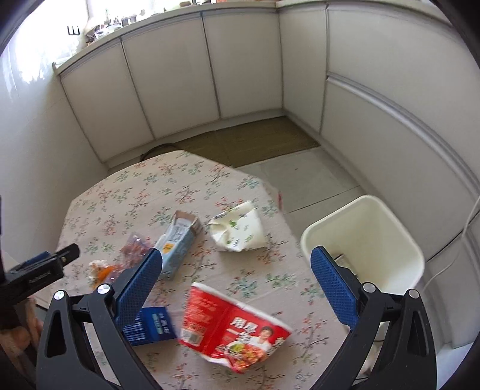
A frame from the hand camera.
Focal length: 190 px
A vertical line starts at the photo's centre and slides sideways. To cross the white trash bin near [368, 240] before reaching a side edge, which way should it slide, right or left?
(A) right
(B) left
A
If the crumpled white paper cup gets picked up only if it is not farther from the camera than the red instant-noodle package, does the crumpled white paper cup get picked up?
(A) yes
(B) no
B
